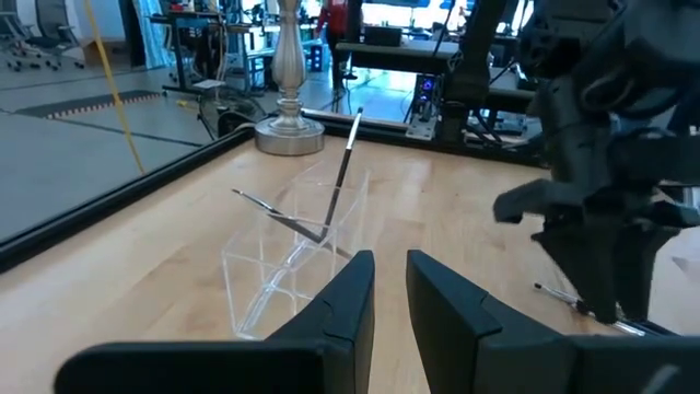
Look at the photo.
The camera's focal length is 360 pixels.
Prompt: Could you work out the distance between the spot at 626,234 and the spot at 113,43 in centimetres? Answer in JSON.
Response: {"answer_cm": 614.4}

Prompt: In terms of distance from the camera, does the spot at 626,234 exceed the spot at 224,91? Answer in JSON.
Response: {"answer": false}

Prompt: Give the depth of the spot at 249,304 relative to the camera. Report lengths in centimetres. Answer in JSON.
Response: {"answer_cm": 30.0}

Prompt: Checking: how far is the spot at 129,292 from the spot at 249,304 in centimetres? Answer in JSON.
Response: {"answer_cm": 10.5}

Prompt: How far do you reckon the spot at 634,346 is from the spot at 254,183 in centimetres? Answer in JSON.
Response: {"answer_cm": 50.4}

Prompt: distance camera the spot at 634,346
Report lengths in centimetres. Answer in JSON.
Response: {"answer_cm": 3.4}

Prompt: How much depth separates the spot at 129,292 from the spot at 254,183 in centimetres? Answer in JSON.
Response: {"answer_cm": 20.6}

